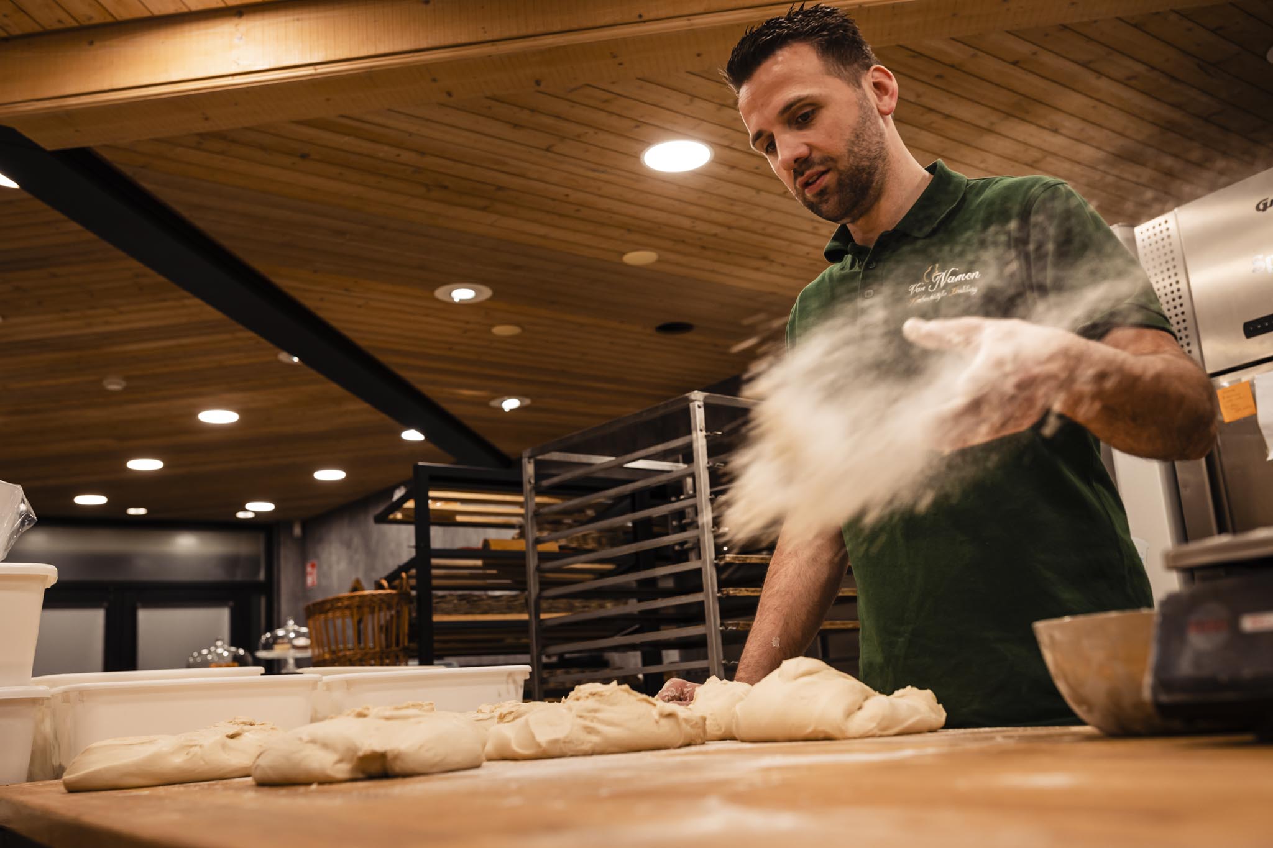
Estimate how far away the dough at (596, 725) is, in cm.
135.4
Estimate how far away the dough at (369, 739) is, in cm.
115.5
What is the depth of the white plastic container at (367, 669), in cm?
220.3
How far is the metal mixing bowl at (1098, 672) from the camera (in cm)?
88.3
